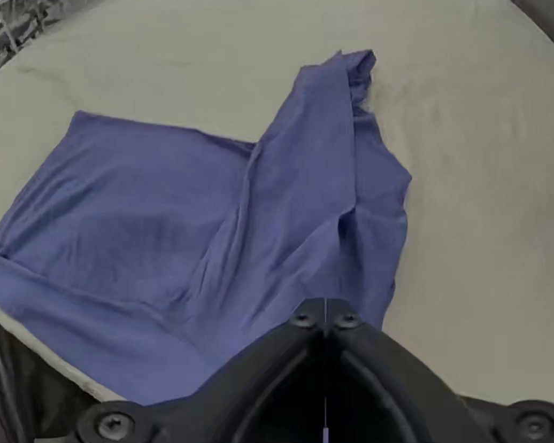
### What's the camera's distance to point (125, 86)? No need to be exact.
Approx. 52 cm

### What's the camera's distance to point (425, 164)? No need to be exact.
Approx. 35 cm

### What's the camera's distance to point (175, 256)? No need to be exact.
Approx. 31 cm

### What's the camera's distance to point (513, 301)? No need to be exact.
Approx. 24 cm

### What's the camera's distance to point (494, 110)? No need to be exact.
Approx. 39 cm

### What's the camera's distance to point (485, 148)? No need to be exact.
Approx. 35 cm

